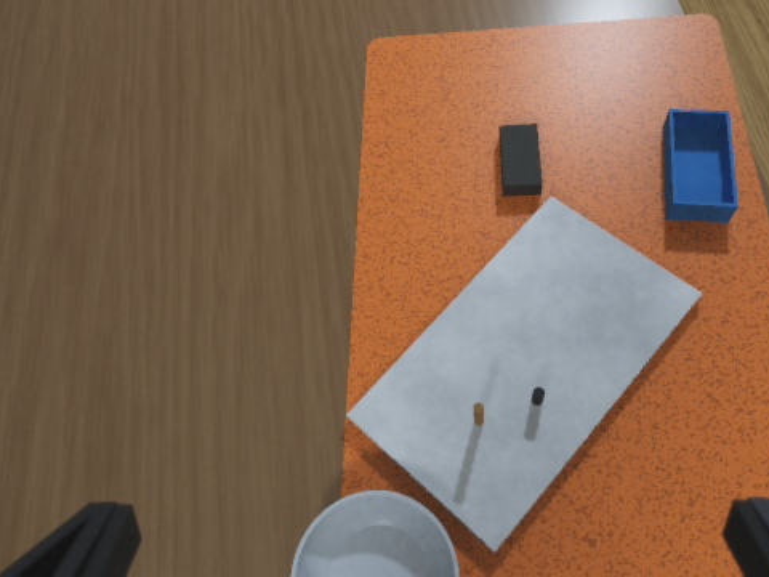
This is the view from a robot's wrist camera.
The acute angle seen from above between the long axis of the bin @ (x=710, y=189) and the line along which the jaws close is 82 degrees.
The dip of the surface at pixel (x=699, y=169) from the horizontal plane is 0 degrees.
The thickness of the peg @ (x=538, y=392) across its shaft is 0.3 in.
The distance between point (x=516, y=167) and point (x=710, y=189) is 5.4 in.
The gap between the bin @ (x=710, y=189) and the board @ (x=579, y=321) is 1.5 in.
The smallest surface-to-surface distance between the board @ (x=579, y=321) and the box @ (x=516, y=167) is 0.3 in.
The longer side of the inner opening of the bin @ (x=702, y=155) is 3.0 in.
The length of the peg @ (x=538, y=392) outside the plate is 0.6 in.
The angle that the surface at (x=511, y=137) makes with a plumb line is 90 degrees.
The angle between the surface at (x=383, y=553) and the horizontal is 0 degrees.
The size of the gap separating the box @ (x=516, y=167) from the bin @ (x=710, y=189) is 3.4 in.
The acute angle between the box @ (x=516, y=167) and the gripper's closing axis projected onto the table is 89 degrees.
